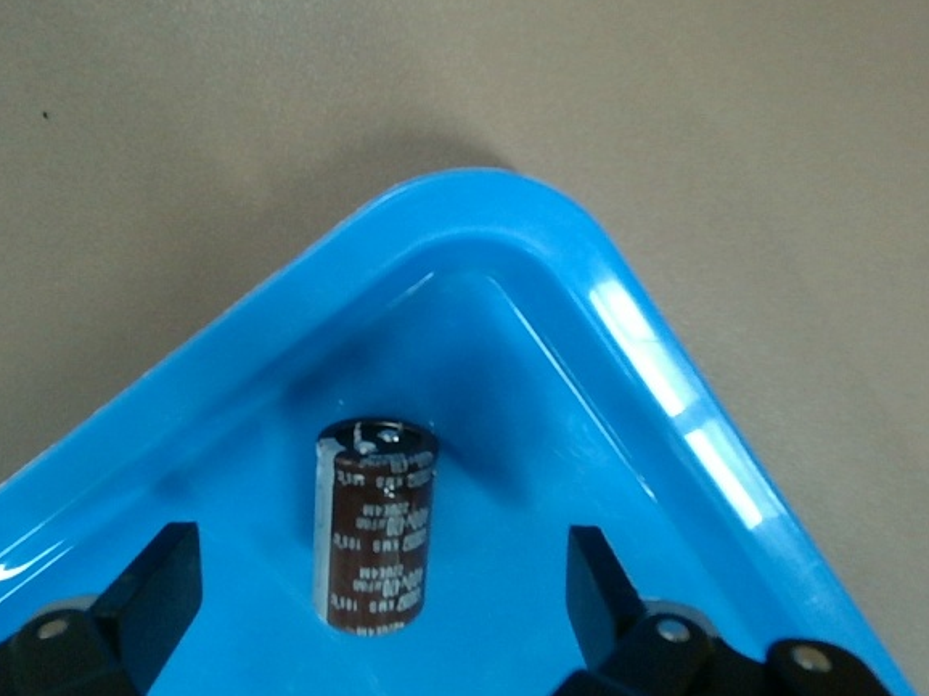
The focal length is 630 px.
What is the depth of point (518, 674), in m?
0.185
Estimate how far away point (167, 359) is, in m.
0.135
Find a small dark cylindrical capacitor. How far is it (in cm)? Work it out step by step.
Position in the image: (376, 465)
Edge pixels: (372, 634), (377, 420)
Span in pixels = √((377 - 372)² + (634 - 420)²) = 214 px
True span ≈ 5.1 cm
Distance = focal length · true span / span in pixels = 630 · 5.1 / 214 = 15.0 cm
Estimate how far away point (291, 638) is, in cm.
18.2
